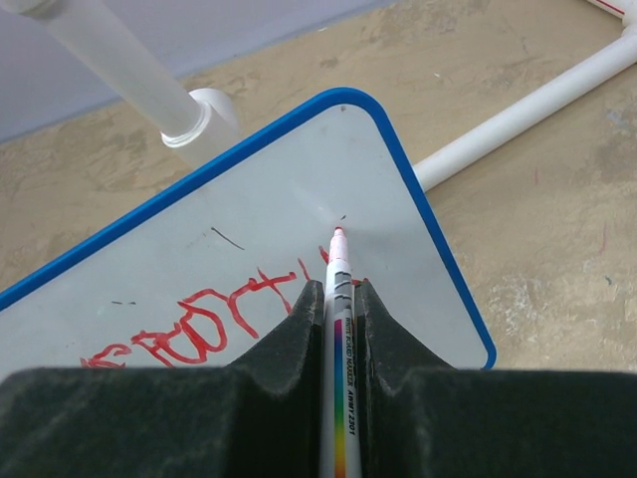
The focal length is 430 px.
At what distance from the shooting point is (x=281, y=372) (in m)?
0.074

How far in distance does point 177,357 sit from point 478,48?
0.411 m

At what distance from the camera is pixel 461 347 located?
0.256m

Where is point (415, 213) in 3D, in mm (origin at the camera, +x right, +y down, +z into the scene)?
(47, -12, 205)

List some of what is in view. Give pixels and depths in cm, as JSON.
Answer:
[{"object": "white marker", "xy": [337, 300], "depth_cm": 12.2}]

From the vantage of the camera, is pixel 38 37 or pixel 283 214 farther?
pixel 38 37

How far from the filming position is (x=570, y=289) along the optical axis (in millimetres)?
300

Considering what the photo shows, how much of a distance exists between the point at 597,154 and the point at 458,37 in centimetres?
20.5

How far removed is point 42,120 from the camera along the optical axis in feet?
2.352

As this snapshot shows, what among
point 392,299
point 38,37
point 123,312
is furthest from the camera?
point 38,37

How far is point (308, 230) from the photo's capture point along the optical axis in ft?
0.657

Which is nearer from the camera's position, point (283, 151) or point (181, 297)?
point (283, 151)

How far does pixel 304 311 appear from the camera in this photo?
11.3cm

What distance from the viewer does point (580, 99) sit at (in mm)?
365

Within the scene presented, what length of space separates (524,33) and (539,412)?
491mm

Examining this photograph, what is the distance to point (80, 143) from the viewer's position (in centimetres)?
62.8

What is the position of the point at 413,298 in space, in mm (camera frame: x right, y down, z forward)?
(52, 32, 231)

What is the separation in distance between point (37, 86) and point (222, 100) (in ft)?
1.827
